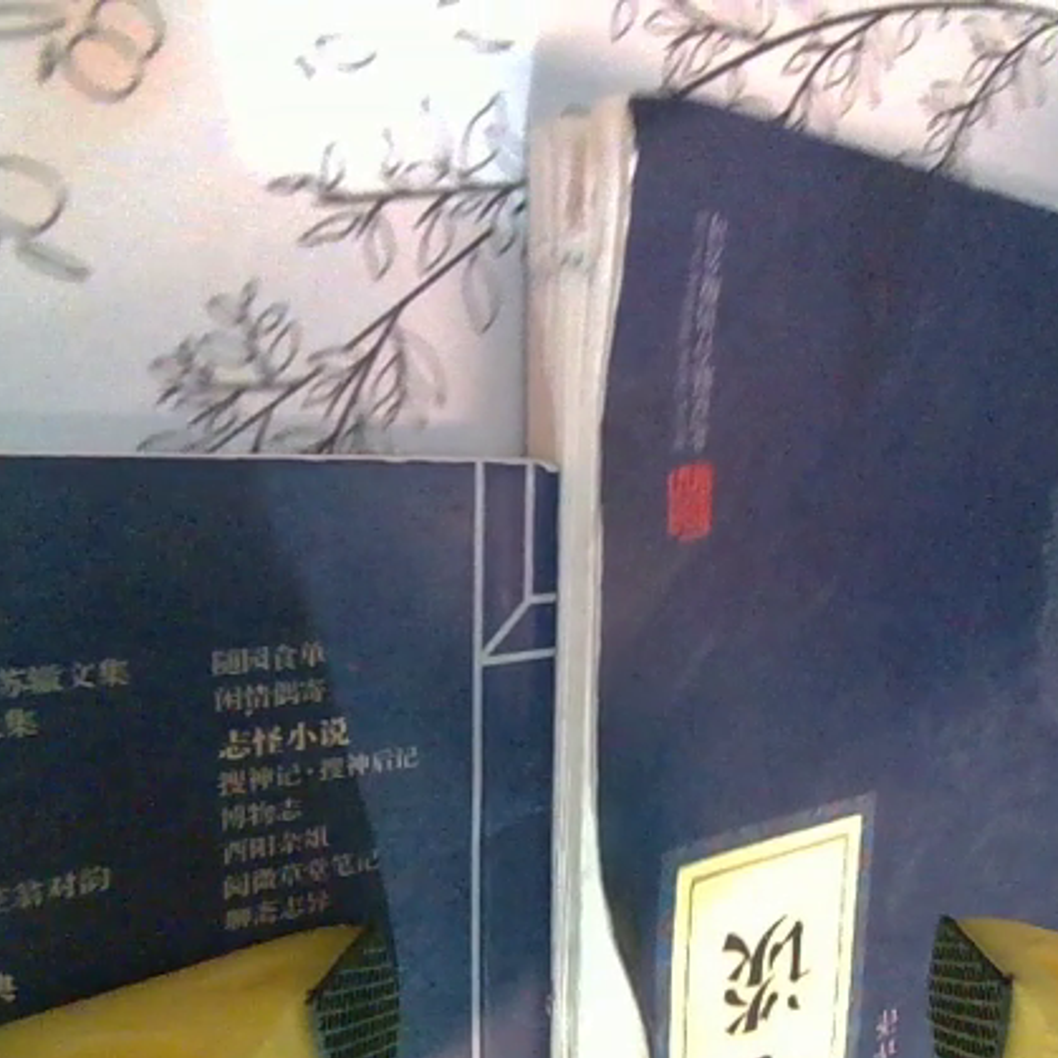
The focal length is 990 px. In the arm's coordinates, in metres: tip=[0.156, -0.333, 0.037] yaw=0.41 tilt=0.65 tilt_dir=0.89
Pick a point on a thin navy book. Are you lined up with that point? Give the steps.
Thin navy book: at (167, 713)
Going straight down, the gripper lands at: (594, 919)
Offset right in the picture: about -0.039 m
Offset up in the picture: about 0.029 m
Picture right, in the arm's axes = (cos(yaw), sin(yaw)) = (cos(0.41), sin(0.41)) = (0.917, 0.399)
Picture up, in the arm's axes = (-sin(yaw), cos(yaw)) = (-0.399, 0.917)
Move = offset right * picture right + offset up * picture up = -0.039 * (0.917, 0.399) + 0.029 * (-0.399, 0.917) = (-0.047, 0.011) m
Goal = tip + move = (0.156, -0.333) + (-0.047, 0.011) = (0.109, -0.322) m
Length of the move = sqrt((-0.047)^2 + 0.011^2) = 0.048 m
Lined up (within 0.02 m)? 0.048 >= 0.02, so no
